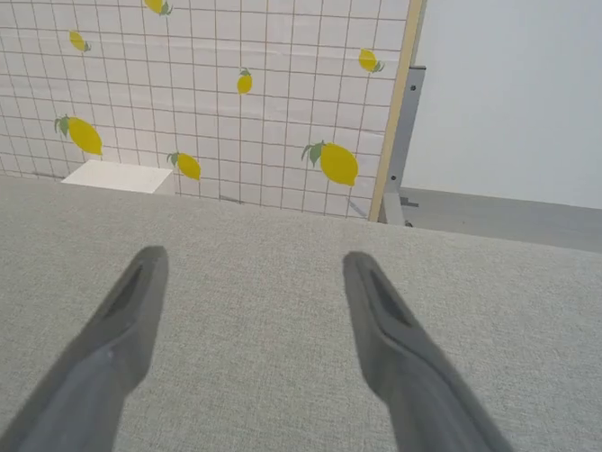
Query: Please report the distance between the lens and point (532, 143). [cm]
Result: 107.9 cm
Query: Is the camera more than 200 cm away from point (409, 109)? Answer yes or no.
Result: no
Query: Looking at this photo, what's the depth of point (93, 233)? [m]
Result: 0.387 m
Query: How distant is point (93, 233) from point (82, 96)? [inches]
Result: 27.1 in
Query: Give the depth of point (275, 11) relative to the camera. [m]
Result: 0.802 m
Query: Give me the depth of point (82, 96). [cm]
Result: 93.2 cm
